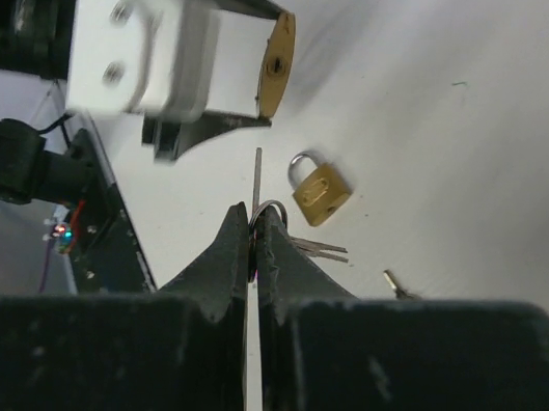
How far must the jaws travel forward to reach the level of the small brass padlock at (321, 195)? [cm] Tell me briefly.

Close to 10.5 cm.

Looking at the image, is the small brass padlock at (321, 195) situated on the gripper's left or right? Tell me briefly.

The small brass padlock at (321, 195)? right.

